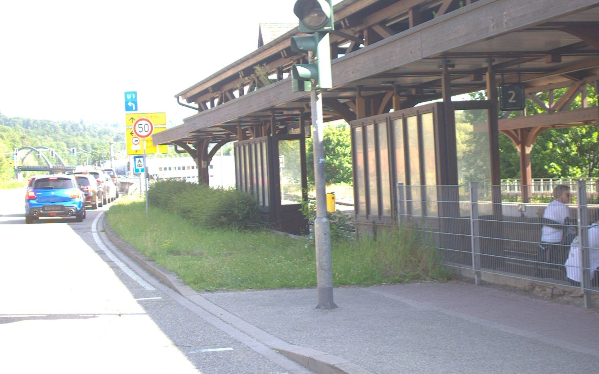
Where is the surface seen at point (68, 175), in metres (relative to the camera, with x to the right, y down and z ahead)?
(-7.06, -0.25, 33.01)

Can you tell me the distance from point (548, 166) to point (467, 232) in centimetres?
3702

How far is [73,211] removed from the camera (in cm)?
3254

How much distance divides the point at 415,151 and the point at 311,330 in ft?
20.7

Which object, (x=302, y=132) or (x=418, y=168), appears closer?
(x=418, y=168)

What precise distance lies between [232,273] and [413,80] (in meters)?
5.39

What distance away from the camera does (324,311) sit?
1111 centimetres

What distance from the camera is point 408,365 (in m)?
7.73

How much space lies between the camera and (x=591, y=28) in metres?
11.6

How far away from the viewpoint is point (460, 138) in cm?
1465

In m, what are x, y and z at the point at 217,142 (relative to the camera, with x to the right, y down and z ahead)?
(-2.98, -1.50, 39.80)

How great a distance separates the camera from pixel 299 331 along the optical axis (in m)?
9.83

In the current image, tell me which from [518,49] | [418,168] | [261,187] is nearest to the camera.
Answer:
[518,49]

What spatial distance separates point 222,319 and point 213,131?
74.4ft

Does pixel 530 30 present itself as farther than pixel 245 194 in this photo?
No

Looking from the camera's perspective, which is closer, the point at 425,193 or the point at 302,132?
the point at 425,193

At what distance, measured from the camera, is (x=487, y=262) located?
41.4ft

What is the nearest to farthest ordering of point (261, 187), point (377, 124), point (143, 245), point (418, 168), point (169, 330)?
point (169, 330) < point (418, 168) < point (377, 124) < point (143, 245) < point (261, 187)

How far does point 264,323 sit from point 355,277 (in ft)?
10.8

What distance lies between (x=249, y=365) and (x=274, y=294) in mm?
4418

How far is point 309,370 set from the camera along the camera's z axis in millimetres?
8045

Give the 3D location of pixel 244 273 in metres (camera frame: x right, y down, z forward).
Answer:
(-0.71, 1.18, 14.07)

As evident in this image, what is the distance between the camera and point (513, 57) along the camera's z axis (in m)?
14.3
